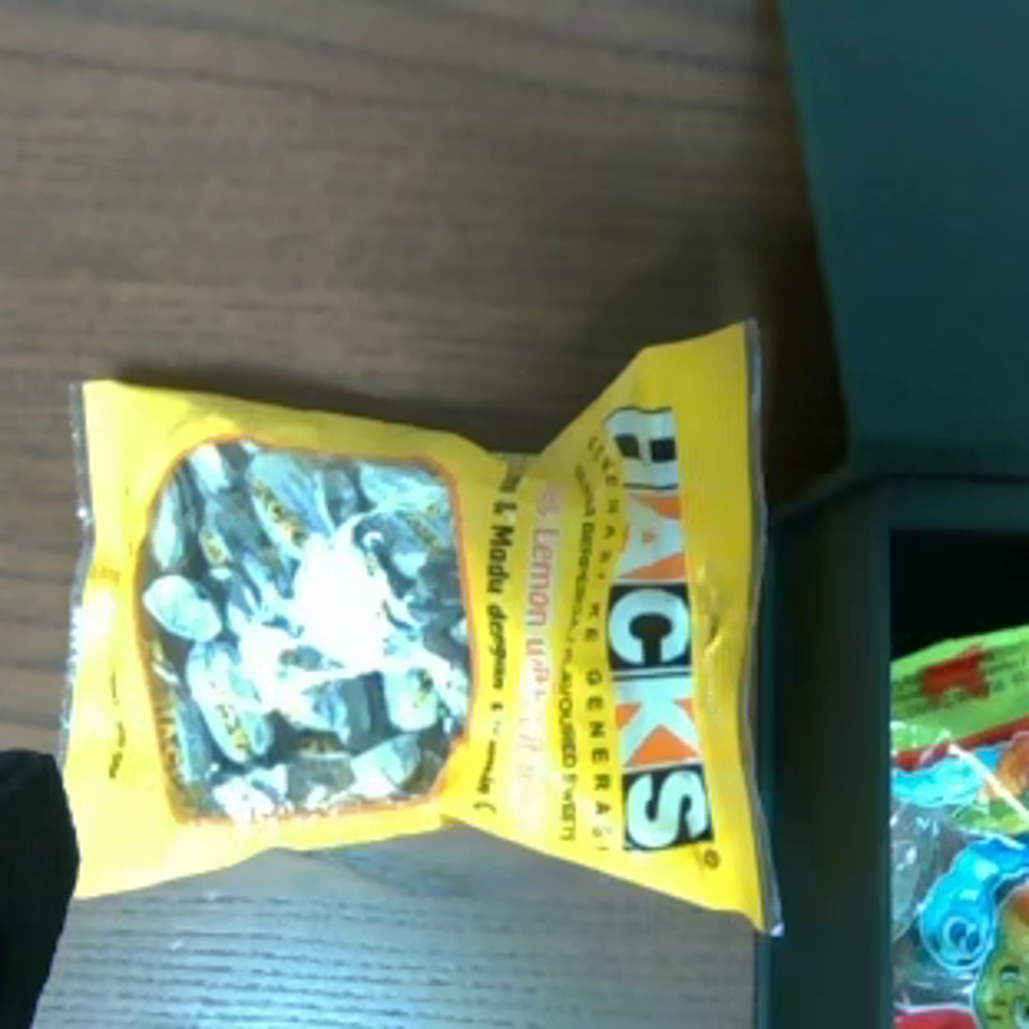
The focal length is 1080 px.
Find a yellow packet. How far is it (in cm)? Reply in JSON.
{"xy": [418, 630], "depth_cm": 22.0}
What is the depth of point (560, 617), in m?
0.214
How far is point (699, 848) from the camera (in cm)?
21.0
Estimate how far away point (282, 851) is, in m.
0.245
